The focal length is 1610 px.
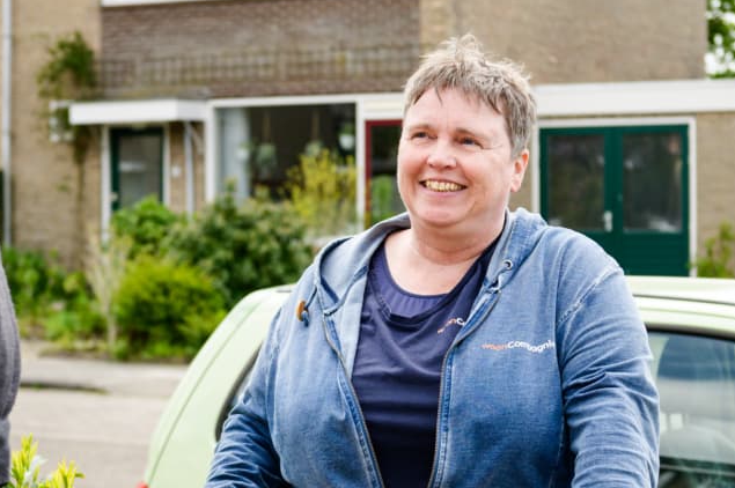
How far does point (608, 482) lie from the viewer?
7.83ft

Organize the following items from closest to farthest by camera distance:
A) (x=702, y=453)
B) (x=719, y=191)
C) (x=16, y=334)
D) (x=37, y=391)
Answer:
(x=16, y=334), (x=702, y=453), (x=37, y=391), (x=719, y=191)

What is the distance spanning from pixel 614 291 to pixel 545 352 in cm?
17

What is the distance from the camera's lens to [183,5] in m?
21.6

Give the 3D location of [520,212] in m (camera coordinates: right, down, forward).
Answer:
(0.27, -0.06, 2.89)

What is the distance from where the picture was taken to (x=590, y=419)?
2.47 metres

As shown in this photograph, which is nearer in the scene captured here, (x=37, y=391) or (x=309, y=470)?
(x=309, y=470)

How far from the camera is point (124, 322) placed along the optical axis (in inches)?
669

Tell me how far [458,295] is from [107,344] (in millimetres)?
15151

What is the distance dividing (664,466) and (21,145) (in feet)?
64.4

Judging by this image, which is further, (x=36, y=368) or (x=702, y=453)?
(x=36, y=368)

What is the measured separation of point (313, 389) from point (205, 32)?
19212 mm

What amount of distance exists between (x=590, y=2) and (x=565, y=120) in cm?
363

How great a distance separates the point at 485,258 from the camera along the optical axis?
273 cm

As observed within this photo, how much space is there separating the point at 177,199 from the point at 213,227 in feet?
12.3

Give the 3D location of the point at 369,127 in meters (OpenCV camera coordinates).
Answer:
(0.03, -1.47, 20.42)

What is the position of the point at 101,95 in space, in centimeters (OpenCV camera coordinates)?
(-368, -205, 2217)

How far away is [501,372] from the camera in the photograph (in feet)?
8.32

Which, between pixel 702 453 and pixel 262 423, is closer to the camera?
pixel 262 423

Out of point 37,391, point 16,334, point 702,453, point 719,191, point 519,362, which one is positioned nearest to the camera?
point 16,334

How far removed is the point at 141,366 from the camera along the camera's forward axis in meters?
16.4

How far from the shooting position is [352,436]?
2.62 m

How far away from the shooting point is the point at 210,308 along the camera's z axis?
55.5ft
